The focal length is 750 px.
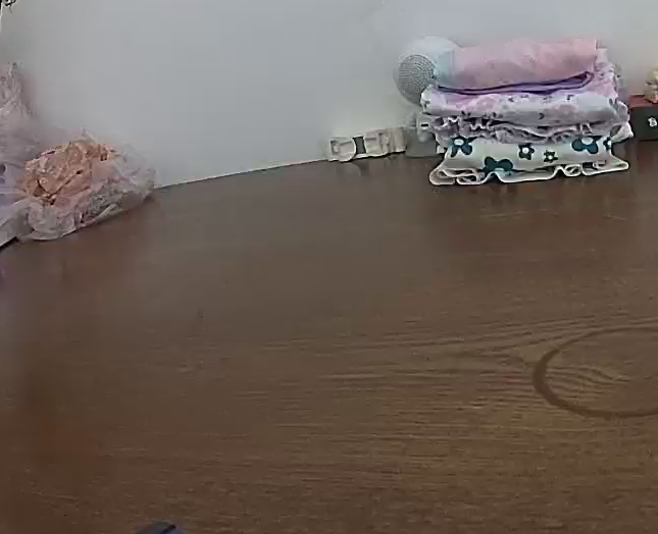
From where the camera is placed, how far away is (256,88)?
976 millimetres

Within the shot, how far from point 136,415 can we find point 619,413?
0.23 m

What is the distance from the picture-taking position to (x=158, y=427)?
1.131ft

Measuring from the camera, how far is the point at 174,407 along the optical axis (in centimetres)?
36.3

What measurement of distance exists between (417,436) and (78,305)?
0.38 metres

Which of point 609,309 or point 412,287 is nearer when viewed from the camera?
point 609,309

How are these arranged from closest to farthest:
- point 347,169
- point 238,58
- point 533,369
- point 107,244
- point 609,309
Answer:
point 533,369 → point 609,309 → point 107,244 → point 347,169 → point 238,58

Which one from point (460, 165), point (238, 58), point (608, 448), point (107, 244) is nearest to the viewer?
point (608, 448)

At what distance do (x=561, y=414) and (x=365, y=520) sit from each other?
88 mm

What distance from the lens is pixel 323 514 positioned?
252 mm

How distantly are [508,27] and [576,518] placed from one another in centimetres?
71.5

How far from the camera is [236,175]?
986 millimetres

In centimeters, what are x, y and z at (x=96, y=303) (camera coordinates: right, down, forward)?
(-17.9, 2.5, 56.7)

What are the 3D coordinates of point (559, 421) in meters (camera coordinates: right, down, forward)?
(0.086, 0.057, 0.272)

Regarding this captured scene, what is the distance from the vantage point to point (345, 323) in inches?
16.27

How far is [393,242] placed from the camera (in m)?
0.54

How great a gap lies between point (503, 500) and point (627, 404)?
2.82 inches

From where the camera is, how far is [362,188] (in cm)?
74.3

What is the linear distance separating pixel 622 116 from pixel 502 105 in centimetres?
10.2

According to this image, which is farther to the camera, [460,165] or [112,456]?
[460,165]

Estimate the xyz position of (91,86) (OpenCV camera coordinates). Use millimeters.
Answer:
(-355, -270, 1074)

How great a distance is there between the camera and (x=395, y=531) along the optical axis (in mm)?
234

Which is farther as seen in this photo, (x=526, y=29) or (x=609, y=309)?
(x=526, y=29)
